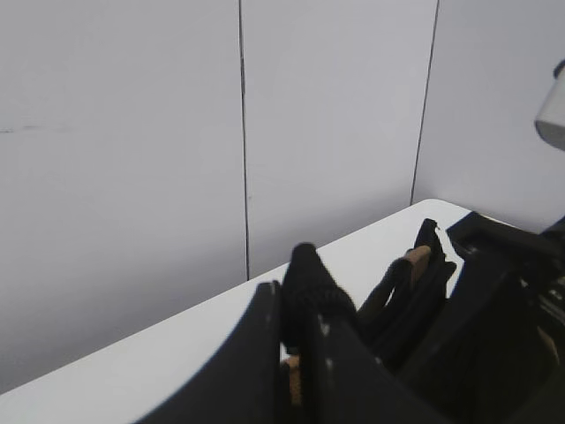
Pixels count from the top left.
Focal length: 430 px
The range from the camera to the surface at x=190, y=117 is 56.6 cm.
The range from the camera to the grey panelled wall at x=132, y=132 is 52.4 cm.
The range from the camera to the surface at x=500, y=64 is 78.3 cm.
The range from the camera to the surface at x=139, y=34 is 49.2 cm.
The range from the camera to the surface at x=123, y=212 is 54.8 cm.
